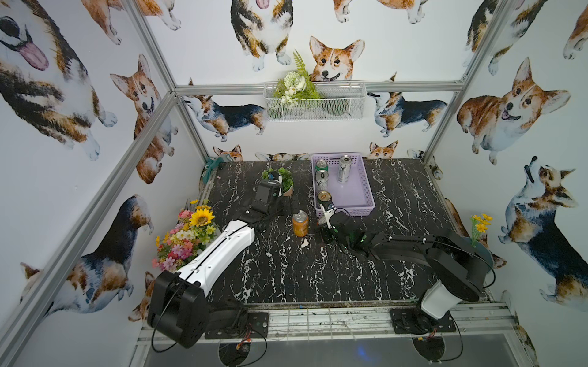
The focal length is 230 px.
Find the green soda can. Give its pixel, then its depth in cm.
(321, 164), 107.4 cm
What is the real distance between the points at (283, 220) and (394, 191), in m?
0.552
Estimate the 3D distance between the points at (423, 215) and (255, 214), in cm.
78.5
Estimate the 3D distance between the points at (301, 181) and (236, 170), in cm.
35.6
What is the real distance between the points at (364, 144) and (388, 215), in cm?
39.6
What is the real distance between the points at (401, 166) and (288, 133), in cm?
62.5
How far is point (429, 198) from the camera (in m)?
1.094
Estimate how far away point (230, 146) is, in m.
1.198
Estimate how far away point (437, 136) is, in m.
1.138
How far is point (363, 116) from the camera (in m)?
0.960
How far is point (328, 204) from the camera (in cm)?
78.4
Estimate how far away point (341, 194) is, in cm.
113.3
